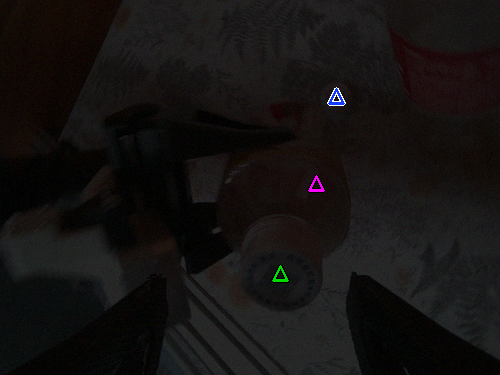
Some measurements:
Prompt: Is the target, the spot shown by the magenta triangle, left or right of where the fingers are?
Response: The answer is right.

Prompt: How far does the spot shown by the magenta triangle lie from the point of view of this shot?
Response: 13.4 centimeters or so.

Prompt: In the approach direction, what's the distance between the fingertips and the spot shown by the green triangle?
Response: Around 0.8 centimeters forward.

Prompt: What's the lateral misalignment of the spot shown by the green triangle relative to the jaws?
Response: Should be 0.8 centimeters right.

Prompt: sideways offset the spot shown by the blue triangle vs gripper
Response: Roughly 8.2 centimeters right for the spot shown by the blue triangle.

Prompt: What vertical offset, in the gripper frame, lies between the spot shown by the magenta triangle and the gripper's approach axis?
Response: Roughly 1.4 centimeters up.

